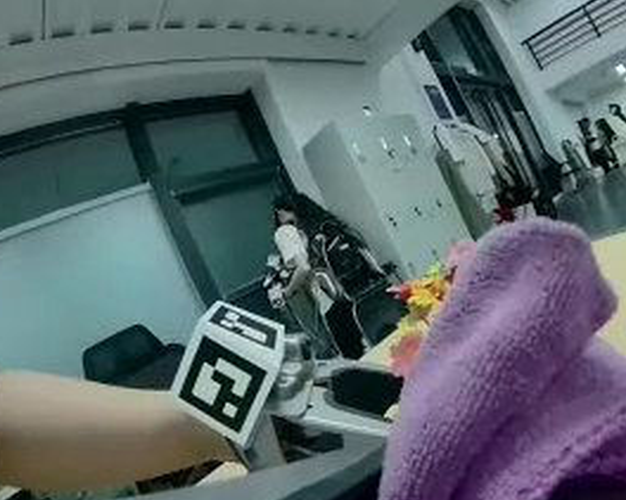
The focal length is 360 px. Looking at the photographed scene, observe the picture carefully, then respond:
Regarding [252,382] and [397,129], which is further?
[397,129]

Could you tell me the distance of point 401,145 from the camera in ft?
8.861

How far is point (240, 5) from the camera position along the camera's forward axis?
97.20 inches

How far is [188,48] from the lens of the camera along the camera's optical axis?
2.502 m

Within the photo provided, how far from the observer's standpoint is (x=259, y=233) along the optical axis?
2891 millimetres

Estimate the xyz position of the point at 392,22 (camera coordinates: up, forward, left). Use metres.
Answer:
(2.219, 3.142, -0.644)

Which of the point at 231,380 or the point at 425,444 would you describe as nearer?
the point at 425,444

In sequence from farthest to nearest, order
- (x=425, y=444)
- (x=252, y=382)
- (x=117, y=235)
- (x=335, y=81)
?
(x=335, y=81)
(x=117, y=235)
(x=252, y=382)
(x=425, y=444)

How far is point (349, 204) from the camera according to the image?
8.408ft

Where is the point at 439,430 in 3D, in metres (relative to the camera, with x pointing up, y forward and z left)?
(-0.037, 0.064, -0.024)

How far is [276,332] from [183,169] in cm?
283.1

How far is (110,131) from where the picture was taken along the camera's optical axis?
263.7 centimetres

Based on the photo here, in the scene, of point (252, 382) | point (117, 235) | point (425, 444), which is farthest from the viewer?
point (117, 235)

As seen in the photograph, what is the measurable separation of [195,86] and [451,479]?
10.276ft

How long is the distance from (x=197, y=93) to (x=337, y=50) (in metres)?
1.374

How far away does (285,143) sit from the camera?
9.541ft

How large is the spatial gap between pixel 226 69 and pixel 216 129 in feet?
1.763

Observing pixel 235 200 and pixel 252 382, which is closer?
pixel 252 382

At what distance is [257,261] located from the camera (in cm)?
281.5

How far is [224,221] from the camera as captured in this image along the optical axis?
9.151 ft

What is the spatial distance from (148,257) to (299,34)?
224.0 centimetres

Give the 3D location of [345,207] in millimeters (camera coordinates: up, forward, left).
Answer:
(309, 2606, -222)

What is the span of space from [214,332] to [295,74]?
3.186 meters
